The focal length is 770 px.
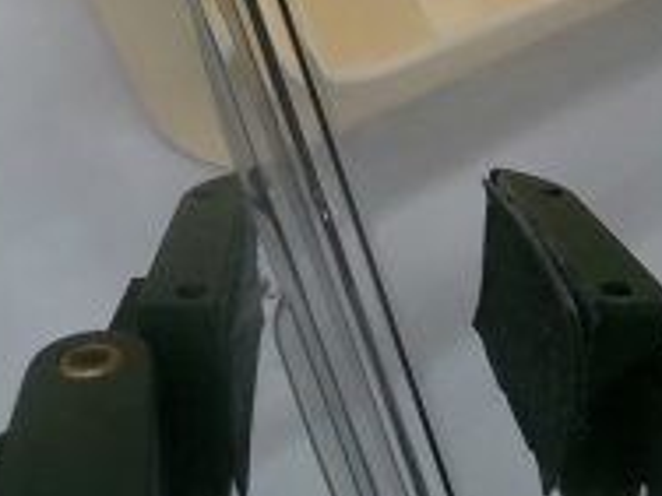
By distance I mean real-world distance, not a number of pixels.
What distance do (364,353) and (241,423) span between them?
0.120 feet

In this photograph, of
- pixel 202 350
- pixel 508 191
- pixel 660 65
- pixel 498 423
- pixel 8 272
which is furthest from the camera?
pixel 660 65

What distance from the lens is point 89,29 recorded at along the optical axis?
0.618 ft

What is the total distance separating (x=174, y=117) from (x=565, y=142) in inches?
4.73

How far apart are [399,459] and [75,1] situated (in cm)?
14.0

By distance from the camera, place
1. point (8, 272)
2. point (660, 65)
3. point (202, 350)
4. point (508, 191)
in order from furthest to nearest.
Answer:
point (660, 65) → point (8, 272) → point (508, 191) → point (202, 350)

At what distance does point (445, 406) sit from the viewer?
20.5cm

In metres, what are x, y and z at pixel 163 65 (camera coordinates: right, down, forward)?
(-0.041, -0.045, 0.182)

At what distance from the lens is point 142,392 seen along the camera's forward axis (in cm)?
6.5

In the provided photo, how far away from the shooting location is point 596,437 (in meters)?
0.079

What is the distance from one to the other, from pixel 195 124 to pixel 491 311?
4.31 inches

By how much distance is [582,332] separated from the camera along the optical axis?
0.076 metres

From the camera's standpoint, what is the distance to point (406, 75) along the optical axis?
160 mm

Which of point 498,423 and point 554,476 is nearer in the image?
point 554,476

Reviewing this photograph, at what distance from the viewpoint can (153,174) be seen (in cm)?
18.8

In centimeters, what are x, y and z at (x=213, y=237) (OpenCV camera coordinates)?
(-1.3, -0.1, 8.5)

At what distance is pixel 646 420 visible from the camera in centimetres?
7.8

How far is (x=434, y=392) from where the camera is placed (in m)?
0.204

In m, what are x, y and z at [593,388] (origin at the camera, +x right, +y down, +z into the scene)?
(0.025, 0.014, 0.077)

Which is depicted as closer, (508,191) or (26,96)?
(508,191)

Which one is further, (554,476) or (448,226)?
(448,226)

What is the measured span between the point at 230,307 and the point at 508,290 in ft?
0.119
